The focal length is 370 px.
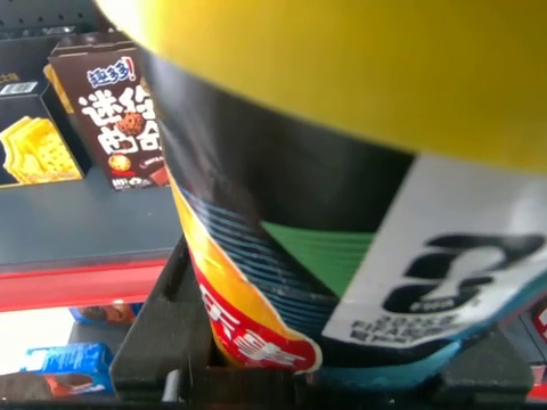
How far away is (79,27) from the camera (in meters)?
0.440

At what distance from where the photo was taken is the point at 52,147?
371 mm

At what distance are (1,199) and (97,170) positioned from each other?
0.101m

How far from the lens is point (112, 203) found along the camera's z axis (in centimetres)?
38.0

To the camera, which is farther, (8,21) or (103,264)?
(8,21)

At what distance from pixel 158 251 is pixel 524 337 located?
2.231ft

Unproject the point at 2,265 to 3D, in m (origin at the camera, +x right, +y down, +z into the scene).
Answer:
(-0.247, 0.056, 0.332)

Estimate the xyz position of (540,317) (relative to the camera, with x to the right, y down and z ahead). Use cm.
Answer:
(47.6, 20.0, 66.7)

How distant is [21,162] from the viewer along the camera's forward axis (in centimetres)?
38.1

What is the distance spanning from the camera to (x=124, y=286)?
1.099 ft

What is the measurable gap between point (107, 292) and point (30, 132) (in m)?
0.174

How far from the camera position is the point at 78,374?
561mm

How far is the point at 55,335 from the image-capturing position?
25.95 inches

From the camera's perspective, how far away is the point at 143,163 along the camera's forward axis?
368 millimetres

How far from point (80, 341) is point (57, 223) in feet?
1.314

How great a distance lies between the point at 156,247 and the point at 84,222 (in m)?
0.085

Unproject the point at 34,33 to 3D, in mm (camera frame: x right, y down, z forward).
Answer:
(-280, -201, 431)

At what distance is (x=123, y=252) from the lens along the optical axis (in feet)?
1.106

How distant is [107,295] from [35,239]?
92 mm

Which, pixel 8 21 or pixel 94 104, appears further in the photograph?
pixel 8 21
